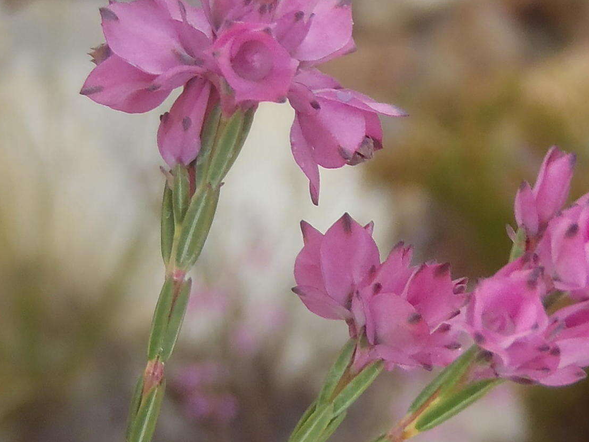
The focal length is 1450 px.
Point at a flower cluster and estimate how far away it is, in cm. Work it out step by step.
Pixel: (239, 58)
Endpoints: (104, 25), (401, 113)
Size in the image = √((401 - 104)² + (113 - 25)²) = 310 px
Actual size ≈ 2.1 cm
Distance from the camera = focal length × actual size / size in the image = 1450 × 2.1 / 310 = 9.8 cm
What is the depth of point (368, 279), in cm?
9.7
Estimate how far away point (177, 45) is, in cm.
9.7
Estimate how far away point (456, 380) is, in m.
0.097
